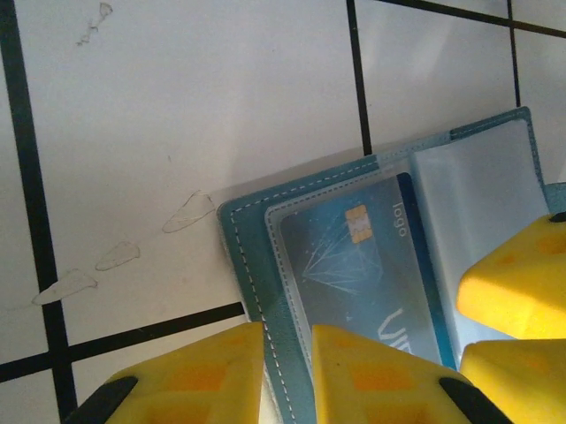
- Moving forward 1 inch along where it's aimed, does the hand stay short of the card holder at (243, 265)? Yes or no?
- No.
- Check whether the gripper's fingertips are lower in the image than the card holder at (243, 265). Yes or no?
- Yes.
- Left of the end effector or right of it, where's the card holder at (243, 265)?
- Left.
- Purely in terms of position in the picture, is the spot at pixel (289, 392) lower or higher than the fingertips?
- Lower.
